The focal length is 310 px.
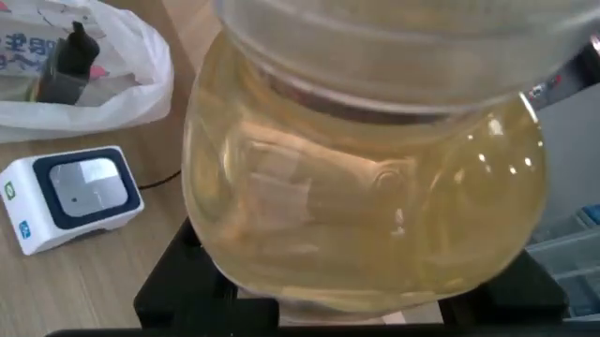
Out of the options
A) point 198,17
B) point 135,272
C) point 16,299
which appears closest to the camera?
point 16,299

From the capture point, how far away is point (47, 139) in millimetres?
390

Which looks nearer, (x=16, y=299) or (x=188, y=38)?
(x=16, y=299)

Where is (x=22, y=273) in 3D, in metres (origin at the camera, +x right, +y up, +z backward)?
(-0.291, -0.112, -0.324)

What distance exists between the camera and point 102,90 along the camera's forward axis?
455 millimetres

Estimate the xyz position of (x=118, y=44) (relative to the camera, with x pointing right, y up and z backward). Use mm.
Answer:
(-270, 188, -460)

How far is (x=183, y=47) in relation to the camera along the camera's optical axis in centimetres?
63.3

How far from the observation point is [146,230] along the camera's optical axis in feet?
1.459

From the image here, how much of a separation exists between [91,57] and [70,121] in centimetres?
7.7

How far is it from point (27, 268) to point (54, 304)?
49 millimetres

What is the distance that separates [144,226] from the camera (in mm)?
446

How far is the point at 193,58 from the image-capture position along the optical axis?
623mm

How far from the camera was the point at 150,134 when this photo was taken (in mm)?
520

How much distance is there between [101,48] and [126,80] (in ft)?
0.175

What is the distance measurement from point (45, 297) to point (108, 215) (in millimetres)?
104

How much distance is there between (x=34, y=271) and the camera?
331 millimetres

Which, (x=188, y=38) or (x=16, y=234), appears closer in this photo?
(x=16, y=234)

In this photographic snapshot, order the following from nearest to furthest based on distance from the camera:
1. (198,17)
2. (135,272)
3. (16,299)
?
(16,299) → (135,272) → (198,17)

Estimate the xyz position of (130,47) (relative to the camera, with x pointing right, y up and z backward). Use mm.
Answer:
(-252, 183, -460)

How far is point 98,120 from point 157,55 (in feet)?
0.459

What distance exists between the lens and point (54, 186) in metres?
0.323

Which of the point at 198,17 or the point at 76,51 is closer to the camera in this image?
the point at 76,51

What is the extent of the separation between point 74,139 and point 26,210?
0.455ft
